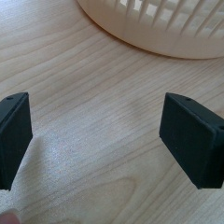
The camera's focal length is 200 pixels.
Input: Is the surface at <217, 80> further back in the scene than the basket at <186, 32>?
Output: Yes
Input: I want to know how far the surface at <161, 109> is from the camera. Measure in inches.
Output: 5.6 in
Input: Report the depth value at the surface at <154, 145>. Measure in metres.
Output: 0.128 m
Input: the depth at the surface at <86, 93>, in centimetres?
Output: 13.8 cm
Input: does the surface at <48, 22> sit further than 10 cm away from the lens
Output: Yes
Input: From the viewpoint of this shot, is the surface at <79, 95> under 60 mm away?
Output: No
